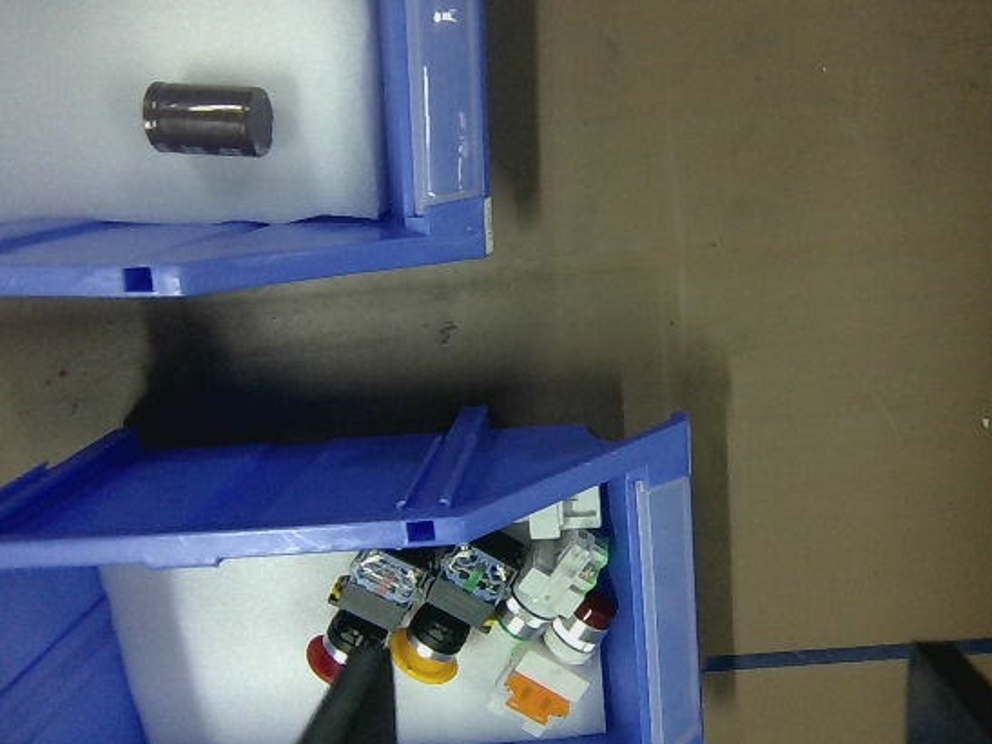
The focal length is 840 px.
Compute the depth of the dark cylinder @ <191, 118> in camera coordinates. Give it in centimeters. 35.7
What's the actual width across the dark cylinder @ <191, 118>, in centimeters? 2.8
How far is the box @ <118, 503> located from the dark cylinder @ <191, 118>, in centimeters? 16.9
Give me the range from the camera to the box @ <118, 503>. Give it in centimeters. 36.3
